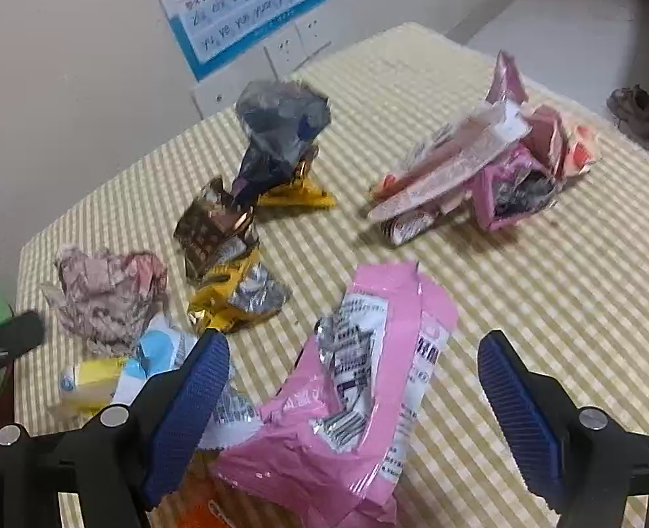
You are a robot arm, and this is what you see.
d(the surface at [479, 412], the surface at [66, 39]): 63.6 centimetres
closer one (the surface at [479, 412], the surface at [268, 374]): the surface at [479, 412]
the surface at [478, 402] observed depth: 19.0 centimetres
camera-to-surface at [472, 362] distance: 20.3 centimetres
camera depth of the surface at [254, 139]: 23.3 centimetres
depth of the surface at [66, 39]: 41.9 centimetres
